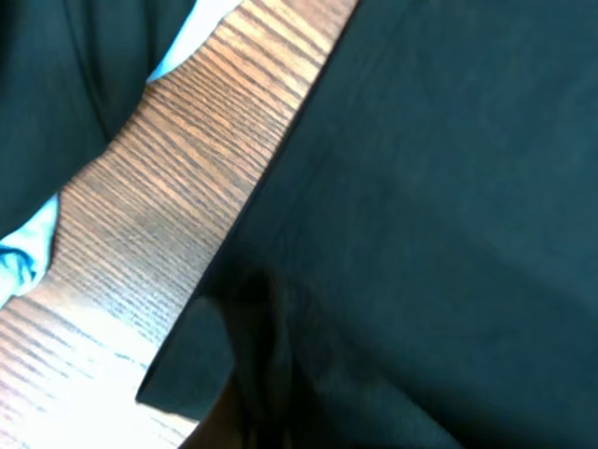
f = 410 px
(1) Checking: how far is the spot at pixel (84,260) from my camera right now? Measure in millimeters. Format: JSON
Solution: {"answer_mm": 183}
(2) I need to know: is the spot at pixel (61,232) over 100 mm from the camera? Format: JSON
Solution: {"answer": true}
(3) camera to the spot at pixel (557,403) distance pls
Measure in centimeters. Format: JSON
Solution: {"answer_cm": 22.1}
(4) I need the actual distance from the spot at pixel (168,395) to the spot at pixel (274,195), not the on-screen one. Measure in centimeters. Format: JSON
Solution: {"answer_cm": 11.1}
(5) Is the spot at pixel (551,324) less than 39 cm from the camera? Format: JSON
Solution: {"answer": true}
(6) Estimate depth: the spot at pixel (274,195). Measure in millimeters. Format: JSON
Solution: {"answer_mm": 185}
